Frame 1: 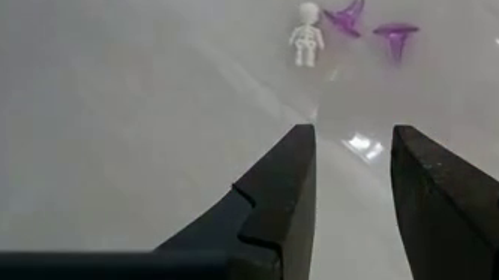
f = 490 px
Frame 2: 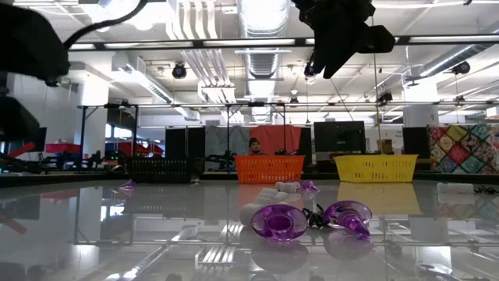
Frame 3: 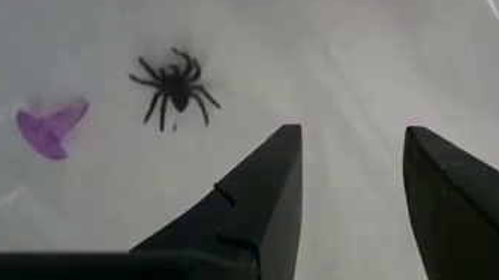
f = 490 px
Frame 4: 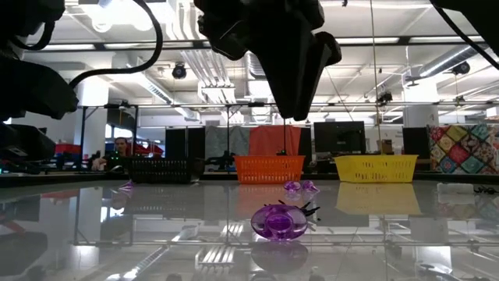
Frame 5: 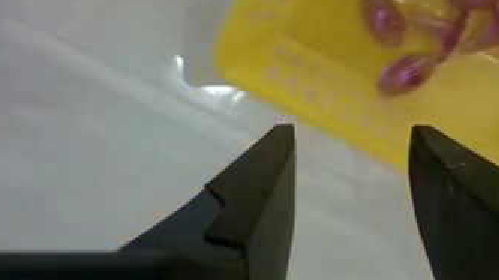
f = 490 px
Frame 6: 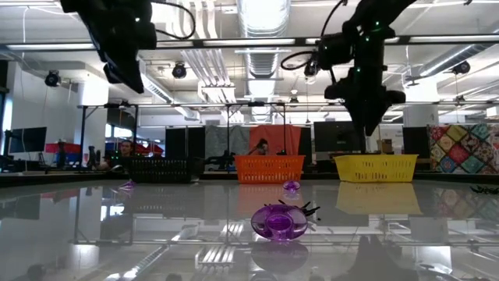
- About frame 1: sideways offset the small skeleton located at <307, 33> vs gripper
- Just about 17 millimeters to the left.
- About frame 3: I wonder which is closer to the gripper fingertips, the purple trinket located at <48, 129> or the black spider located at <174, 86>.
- The black spider, it's closer.
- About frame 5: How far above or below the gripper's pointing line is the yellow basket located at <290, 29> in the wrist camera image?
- Around 2 millimeters up, I think.
